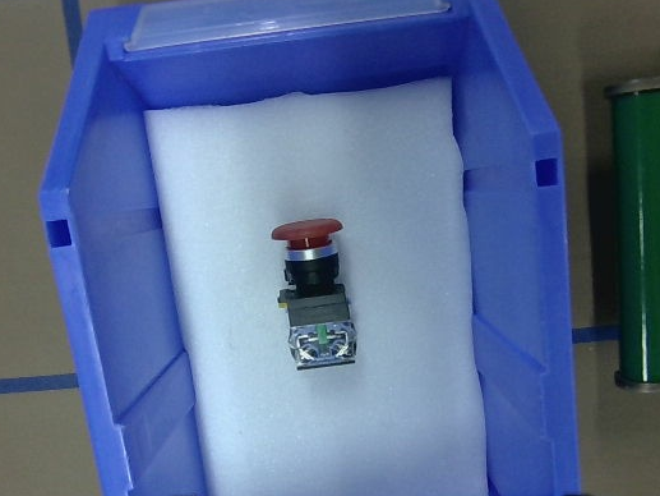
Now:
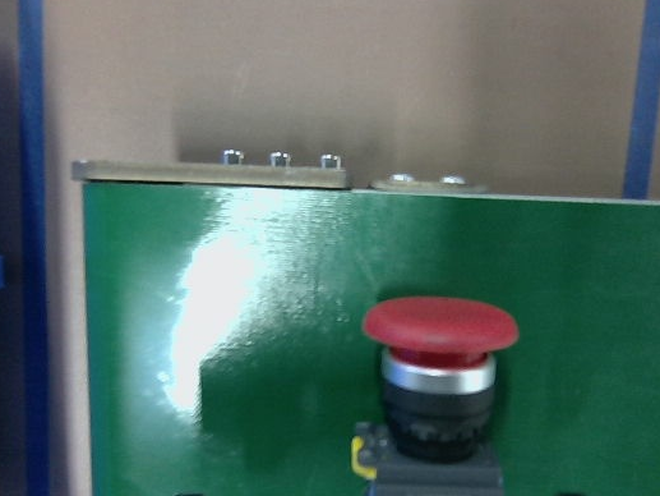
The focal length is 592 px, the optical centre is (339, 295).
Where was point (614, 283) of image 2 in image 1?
out of view
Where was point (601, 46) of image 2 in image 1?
out of view
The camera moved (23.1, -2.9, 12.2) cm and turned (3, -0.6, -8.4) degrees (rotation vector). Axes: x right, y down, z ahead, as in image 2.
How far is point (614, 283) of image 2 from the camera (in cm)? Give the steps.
Match in image 1: out of view, so can't triangulate
Depth by eye ≈ 17.1 cm
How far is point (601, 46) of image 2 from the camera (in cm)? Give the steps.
Match in image 1: out of view, so can't triangulate
Depth by eye ≈ 22.8 cm
